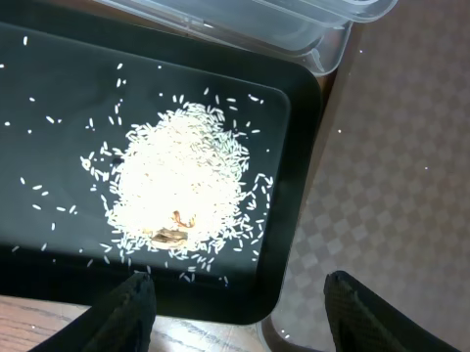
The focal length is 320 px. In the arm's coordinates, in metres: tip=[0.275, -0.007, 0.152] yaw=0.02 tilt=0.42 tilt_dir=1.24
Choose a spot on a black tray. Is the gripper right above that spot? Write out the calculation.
Black tray: at (60, 69)
Where the gripper would land: (205, 207)
Offset right in the picture ≈ -0.105 m
Offset up in the picture ≈ 0.100 m
Picture right, in the arm's axes = (cos(yaw), sin(yaw)) = (cos(0.02), sin(0.02)) = (1.000, 0.020)
Picture up, in the arm's axes = (-sin(yaw), cos(yaw)) = (-0.020, 1.000)
Move = offset right × picture right + offset up × picture up = -0.105 × (1.000, 0.020) + 0.100 × (-0.020, 1.000) = (-0.107, 0.098) m
Target = tip + move = (0.275, -0.007) + (-0.107, 0.098) = (0.168, 0.091) m
Length of the move = √((-0.107)² + 0.098²) = 0.145 m
Lined up (within 0.02 m)? 0.145 ≥ 0.02, so no
